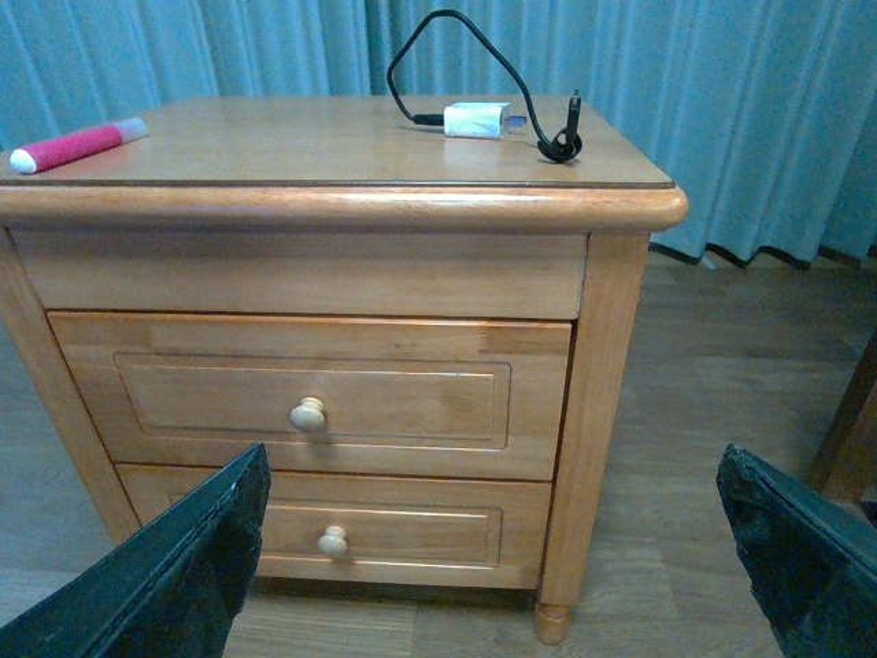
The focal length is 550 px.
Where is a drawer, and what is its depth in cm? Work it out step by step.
Location: (421, 398)
Opposite edges: (81, 391), (562, 401)
Size in pixels = √((562 − 81)² + (401 − 391)²) = 481 px
True size ≈ 36.6 cm
Depth = focal length × true size ÷ size in pixels = 550 × 36.6 ÷ 481 = 41.9 cm
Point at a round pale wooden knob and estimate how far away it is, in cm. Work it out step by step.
Location: (309, 417)
Opposite edges: (308, 398), (308, 432)
Size in pixels = 432 − 398 = 34 px
True size ≈ 2.6 cm
Depth = focal length × true size ÷ size in pixels = 550 × 2.6 ÷ 34 = 42.1 cm
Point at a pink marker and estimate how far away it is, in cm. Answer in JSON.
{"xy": [37, 156], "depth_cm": 34.1}
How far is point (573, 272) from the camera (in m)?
0.337
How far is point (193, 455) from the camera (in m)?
0.446
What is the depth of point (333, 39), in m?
1.093
